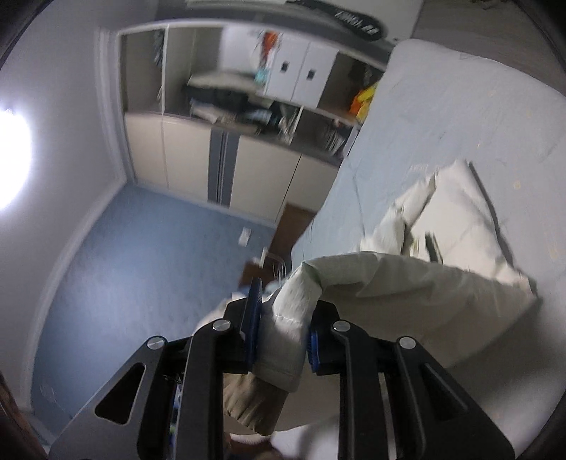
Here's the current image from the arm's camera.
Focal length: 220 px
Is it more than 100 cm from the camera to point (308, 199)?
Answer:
yes
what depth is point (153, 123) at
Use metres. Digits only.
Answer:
1.637
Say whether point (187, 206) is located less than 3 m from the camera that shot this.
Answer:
yes
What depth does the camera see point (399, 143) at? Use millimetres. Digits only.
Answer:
508
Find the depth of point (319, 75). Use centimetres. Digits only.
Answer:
123.3
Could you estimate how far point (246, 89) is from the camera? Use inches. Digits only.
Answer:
55.5
